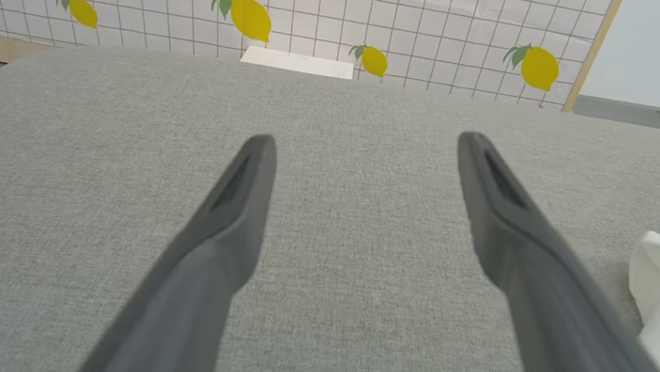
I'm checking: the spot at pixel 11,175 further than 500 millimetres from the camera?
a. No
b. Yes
a
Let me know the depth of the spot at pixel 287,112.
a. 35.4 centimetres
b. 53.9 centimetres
a
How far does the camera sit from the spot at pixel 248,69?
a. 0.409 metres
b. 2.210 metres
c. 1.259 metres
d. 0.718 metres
a
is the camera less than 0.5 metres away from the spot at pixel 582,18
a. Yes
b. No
b
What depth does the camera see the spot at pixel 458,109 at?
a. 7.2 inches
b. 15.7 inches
b
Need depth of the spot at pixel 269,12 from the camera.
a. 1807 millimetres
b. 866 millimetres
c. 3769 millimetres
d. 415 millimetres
b
